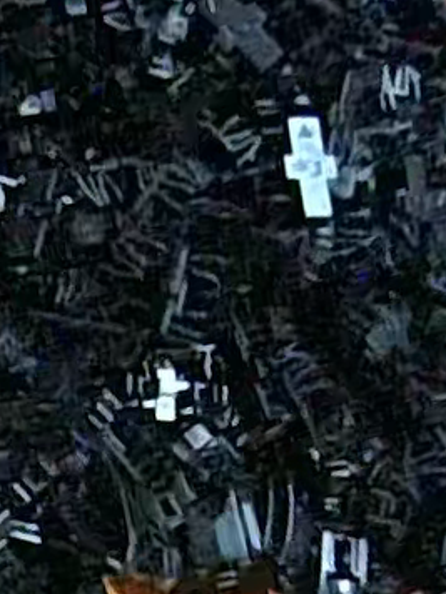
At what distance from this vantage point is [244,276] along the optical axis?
0.291 metres

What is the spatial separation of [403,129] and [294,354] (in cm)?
7.6

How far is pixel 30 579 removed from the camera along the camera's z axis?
0.274 metres

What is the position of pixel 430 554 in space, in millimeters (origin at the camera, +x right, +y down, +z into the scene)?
(60, 75, 305)

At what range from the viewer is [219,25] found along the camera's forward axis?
11.74 inches

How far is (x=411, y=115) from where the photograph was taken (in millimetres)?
331

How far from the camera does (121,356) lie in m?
0.271

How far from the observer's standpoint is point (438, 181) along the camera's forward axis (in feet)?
1.061

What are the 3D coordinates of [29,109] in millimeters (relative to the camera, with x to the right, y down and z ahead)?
(-50, -48, 283)

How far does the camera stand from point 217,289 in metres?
0.284

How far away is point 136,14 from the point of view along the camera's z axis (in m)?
0.296

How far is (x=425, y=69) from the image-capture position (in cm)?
34.8

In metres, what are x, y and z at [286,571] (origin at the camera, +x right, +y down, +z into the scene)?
(0.018, 0.077, 0.295)
